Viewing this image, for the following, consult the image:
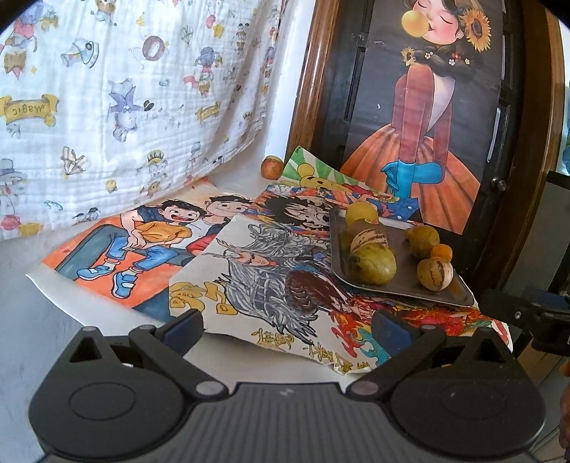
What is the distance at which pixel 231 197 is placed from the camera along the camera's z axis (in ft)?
1.70

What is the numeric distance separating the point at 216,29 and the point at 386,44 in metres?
0.80

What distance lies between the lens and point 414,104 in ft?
2.70

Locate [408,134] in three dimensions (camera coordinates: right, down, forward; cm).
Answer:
(47.0, -43.7, 87.8)

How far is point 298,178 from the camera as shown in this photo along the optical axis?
76.9 cm

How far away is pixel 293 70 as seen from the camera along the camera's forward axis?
0.70 meters

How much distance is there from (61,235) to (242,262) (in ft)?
0.73

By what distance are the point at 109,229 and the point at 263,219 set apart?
0.24 m

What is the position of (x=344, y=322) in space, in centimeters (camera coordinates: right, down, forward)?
(5.3, 6.9, 23.1)

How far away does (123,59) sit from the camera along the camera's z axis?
192mm

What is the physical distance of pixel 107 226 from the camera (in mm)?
288

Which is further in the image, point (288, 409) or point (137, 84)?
point (137, 84)

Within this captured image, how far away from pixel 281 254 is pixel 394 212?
36.0cm

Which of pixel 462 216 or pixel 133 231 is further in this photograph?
pixel 462 216

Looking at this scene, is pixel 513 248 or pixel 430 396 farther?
pixel 513 248

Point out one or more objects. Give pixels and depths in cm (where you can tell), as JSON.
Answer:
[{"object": "patterned cloth", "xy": [125, 107], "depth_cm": 22.9}, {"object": "white table", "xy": [76, 300], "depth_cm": 17.5}, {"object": "reddish apple", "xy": [271, 166], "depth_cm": 71.1}, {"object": "green mango", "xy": [372, 265], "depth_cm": 26.9}, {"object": "metal tray", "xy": [403, 285]}]

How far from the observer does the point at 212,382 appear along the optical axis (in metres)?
0.06

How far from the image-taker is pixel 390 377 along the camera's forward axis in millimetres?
62
